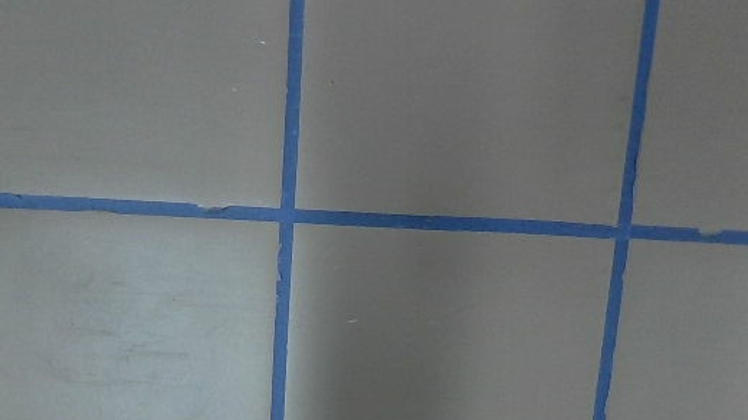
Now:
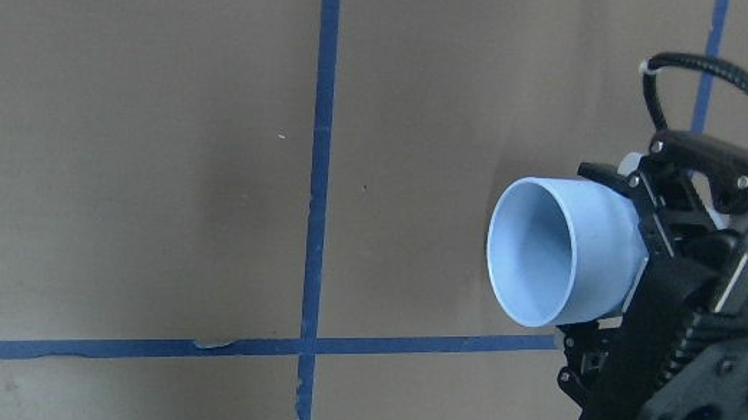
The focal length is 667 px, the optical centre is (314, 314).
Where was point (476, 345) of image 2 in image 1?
[430, 228]
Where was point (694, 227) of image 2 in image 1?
moved
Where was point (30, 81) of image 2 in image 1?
[81, 18]
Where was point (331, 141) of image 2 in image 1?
[297, 55]
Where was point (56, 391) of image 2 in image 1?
[93, 243]
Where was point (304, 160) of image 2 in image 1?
[275, 70]
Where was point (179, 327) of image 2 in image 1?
[180, 198]
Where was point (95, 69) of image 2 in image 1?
[123, 8]
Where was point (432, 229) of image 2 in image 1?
[384, 126]
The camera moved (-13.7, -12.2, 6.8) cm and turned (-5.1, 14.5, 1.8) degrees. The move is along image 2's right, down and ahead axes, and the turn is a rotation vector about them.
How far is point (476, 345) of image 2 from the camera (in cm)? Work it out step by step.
In image 1: (430, 228)
Lens distortion: small
Without the rotation = (430, 228) rotated by (5.1, -14.5, -1.8) degrees = (257, 167)
Shift in x = 257 - 476 = -219 px
Pixels from centre = 257 - 314 = -57 px
Depth = (focal length * move right - pixels from centre * move ahead) / shift = (667 * (-13.7) - (-57) * 6.8) / (-219) = (-9137.9 - (-387.6)) / (-219) = -8750.3 / (-219) = 40.0 cm
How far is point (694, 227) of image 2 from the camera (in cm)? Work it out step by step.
In image 1: it moved, so can't triangulate
Depth by eye ~ 26.3 cm
